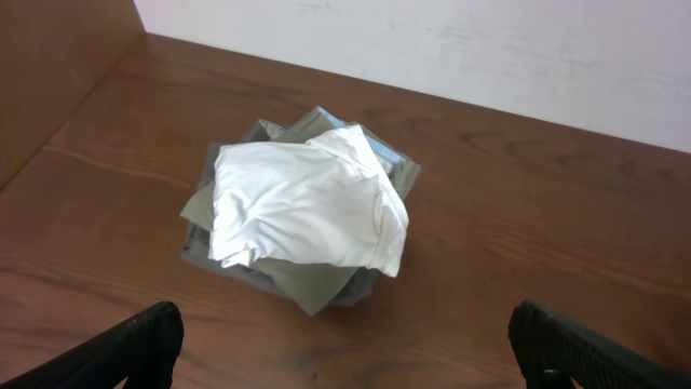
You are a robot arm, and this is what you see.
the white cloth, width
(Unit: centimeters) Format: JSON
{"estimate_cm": 24.7}
